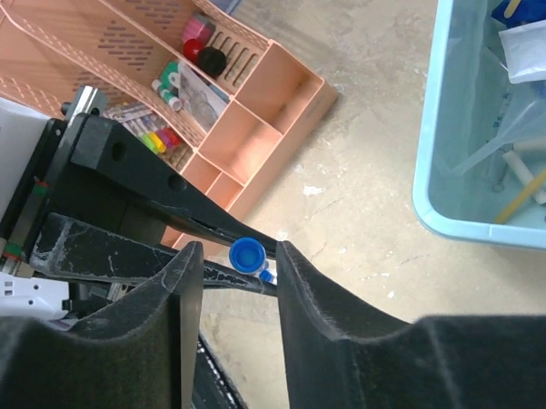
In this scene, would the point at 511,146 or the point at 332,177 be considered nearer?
the point at 511,146

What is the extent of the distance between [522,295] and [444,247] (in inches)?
3.04

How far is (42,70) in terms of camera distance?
549 mm

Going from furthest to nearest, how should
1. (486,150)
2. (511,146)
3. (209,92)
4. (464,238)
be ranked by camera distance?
(209,92) → (511,146) → (486,150) → (464,238)

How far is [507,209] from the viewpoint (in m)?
0.379

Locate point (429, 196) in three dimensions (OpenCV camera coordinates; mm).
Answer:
(111, -6, 290)

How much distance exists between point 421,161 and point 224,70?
0.413 m

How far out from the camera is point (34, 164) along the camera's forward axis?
142mm

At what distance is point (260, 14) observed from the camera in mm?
609

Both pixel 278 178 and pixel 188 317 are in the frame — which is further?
pixel 278 178

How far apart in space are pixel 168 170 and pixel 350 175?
0.338m

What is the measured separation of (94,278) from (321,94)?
39.1cm

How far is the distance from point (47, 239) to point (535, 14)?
44.3 cm

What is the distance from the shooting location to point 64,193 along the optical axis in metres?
0.144

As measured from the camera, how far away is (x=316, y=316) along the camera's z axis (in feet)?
0.254

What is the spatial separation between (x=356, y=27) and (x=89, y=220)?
466mm

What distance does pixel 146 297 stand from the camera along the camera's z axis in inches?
3.43

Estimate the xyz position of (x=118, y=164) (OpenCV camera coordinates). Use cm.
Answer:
(-6.1, -1.6, 15.1)

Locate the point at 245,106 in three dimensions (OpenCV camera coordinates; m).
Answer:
(-0.036, -0.124, 0.500)

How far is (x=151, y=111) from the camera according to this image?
63.8cm

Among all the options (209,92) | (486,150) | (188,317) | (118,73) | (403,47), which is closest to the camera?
(188,317)

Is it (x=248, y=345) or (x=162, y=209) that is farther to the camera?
(x=248, y=345)

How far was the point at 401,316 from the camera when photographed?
42.1cm
